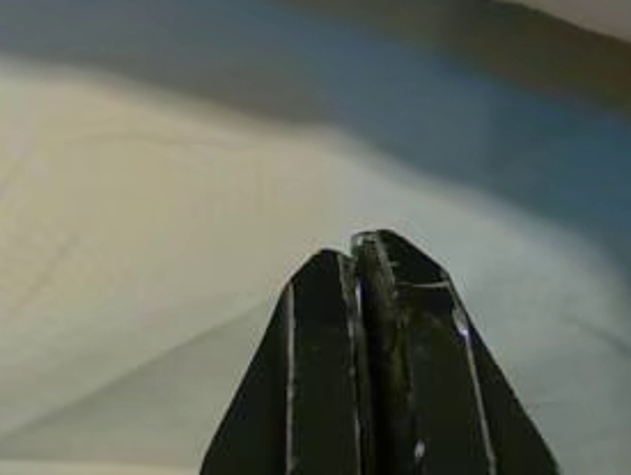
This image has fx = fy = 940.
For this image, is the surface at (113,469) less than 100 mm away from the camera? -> nope
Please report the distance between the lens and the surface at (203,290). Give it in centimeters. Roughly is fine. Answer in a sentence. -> Seen from the camera, the surface at (203,290) lies at a depth of 17 cm.
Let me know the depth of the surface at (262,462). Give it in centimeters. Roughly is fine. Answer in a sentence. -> From the lens, the surface at (262,462) is about 8 cm away.
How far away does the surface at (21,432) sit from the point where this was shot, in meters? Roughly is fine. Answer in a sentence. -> From the lens, the surface at (21,432) is about 0.17 m away.
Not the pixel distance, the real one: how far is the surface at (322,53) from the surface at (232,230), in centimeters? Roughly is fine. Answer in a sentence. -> Measured in 3D, the distance from the surface at (322,53) to the surface at (232,230) is 4 cm.
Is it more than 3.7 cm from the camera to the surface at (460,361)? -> yep
